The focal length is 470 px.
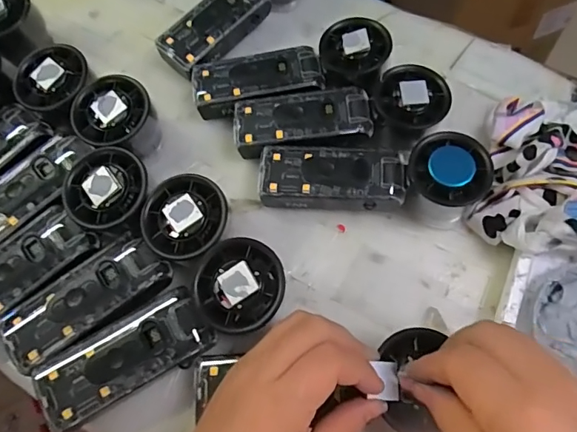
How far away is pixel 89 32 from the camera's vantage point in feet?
1.471

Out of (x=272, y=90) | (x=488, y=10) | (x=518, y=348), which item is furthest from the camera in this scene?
(x=488, y=10)

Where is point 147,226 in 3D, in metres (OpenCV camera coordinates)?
(-0.095, 0.006, 0.325)

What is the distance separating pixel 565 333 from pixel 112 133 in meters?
0.348

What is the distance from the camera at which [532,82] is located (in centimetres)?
41.7

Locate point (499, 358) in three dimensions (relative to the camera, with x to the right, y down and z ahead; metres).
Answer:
(0.100, 0.067, 0.224)

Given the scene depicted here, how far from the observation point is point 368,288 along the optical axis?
353mm

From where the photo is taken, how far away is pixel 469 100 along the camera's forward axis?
1.338ft

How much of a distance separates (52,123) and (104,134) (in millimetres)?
71

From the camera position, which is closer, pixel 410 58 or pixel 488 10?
pixel 410 58

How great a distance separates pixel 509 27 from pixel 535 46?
0.391 feet

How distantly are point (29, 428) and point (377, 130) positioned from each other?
1073 mm

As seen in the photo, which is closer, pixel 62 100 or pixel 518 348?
pixel 518 348

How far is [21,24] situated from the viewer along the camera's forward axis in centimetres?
39.5

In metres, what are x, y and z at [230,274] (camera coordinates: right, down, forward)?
(-0.036, 0.036, 0.301)

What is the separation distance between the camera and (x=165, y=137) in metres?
0.403

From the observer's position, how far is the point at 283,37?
0.445 metres

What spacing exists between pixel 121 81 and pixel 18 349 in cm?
19.6

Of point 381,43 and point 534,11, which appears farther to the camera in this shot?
point 534,11

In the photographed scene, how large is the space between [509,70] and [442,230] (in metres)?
0.183

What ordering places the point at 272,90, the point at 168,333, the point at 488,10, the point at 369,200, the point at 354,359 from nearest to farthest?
the point at 354,359, the point at 168,333, the point at 369,200, the point at 272,90, the point at 488,10

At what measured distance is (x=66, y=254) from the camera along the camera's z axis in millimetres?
339

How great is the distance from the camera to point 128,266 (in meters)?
0.334
